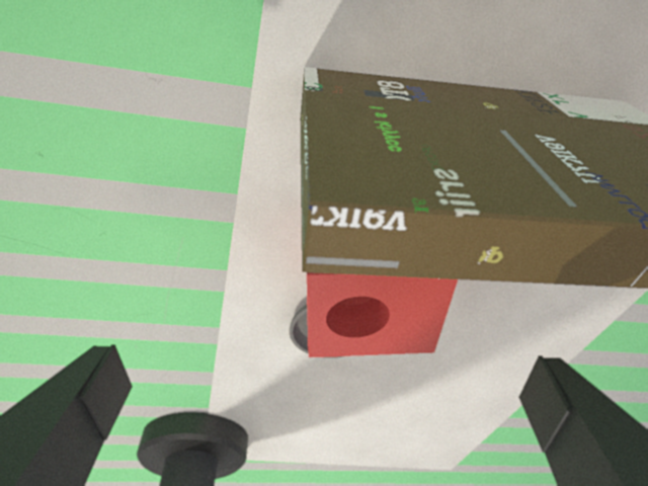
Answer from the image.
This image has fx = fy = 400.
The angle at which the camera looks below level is 50 degrees.
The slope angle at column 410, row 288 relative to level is 0 degrees.
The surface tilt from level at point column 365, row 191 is 90 degrees.
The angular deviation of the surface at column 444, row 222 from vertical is 90 degrees.
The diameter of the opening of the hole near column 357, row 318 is 0.028 m.
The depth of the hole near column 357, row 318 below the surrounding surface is 0.020 m.
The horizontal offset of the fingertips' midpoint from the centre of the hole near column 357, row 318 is 0.055 m.
